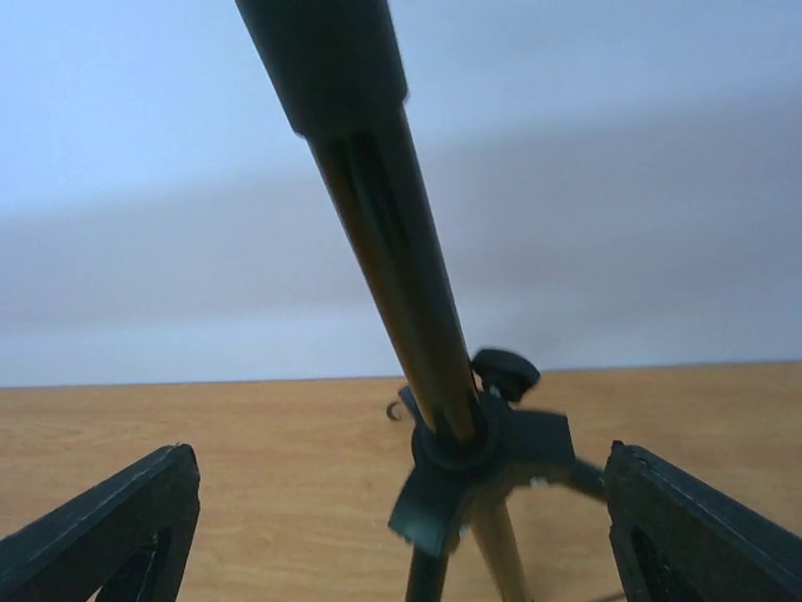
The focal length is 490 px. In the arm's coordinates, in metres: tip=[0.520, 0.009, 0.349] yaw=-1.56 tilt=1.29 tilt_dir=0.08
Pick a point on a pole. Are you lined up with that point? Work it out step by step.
Pole: pixel (377, 251)
Going straight down, the gripper lands: below the image
Offset right in the image: about 0.002 m
Offset up in the image: about 0.034 m
Image right, in the arm's axes = (cos(yaw), sin(yaw)) = (cos(-1.56), sin(-1.56)) = (0.011, -1.000)
Image up, in the arm's axes = (-sin(yaw), cos(yaw)) = (1.000, 0.011)
Move = offset right * image right + offset up * image up = 0.002 * (0.011, -1.000) + 0.034 * (1.000, 0.011) = (0.034, -0.002) m
Target = tip + move = (0.520, 0.009) + (0.034, -0.002) = (0.554, 0.007) m
Distance to move = sqrt(0.034^2 + (-0.002)^2) = 0.034 m
Lined up (within 0.02 m)? 0.034 >= 0.02, so no
